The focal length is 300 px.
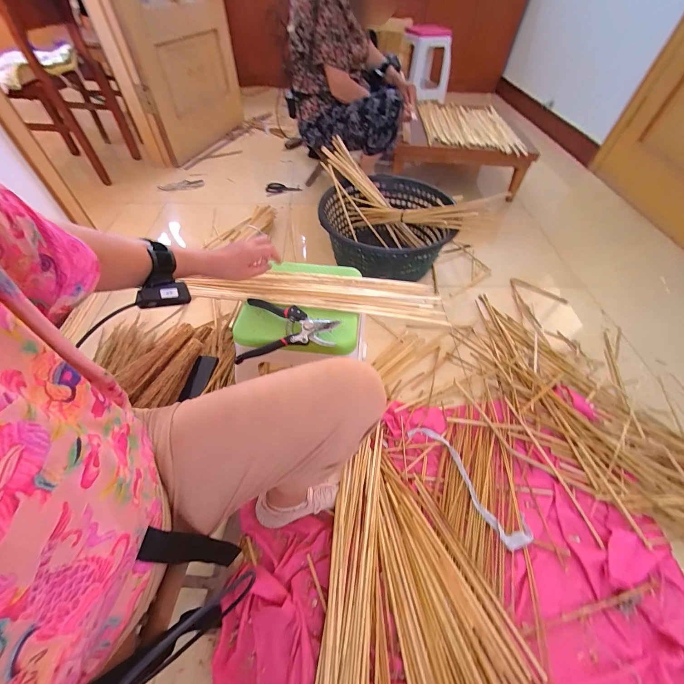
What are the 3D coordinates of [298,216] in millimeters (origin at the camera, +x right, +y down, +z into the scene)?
(-213, -614, 1473)

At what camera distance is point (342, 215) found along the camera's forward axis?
1.238 m

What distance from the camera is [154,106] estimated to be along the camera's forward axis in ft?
5.079

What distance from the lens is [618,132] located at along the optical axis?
5.170ft

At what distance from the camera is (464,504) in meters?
0.676

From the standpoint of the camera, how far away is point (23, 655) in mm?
191

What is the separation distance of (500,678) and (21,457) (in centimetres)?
75.4

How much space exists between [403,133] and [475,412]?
136.8 cm

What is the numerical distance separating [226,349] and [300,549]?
526mm

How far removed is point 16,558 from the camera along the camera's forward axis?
18.1cm

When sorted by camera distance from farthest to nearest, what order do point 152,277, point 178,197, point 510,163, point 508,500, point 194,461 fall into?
point 178,197
point 510,163
point 508,500
point 152,277
point 194,461

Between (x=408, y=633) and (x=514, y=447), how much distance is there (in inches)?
18.17

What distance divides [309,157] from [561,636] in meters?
2.199

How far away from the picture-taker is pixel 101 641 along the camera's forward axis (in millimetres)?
276

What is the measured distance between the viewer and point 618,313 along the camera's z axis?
1369mm

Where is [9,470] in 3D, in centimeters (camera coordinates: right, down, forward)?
(-19.5, 7.5, 17.7)

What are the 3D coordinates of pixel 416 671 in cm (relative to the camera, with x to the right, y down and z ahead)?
(12.6, 56.2, 51.5)

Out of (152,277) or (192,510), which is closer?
(192,510)

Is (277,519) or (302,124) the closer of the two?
(277,519)

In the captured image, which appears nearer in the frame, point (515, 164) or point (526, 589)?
point (526, 589)

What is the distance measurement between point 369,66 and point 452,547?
1.932 meters

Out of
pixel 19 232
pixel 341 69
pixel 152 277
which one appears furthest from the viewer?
pixel 341 69

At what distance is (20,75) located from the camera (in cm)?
127.5
